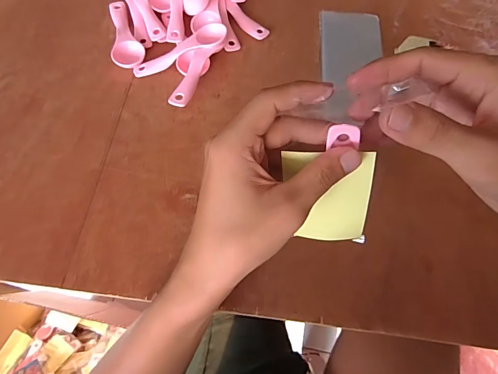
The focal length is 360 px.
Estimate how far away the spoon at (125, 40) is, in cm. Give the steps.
Edges: (123, 1), (125, 68)
Actual size across the view ~ 8.1 cm
Apparent size = sqrt((125 - 123)**2 + (68 - 1)**2) = 67 px
Depth = focal length * actual size / apparent size = 360 * 8.1 / 67 = 43.5 cm
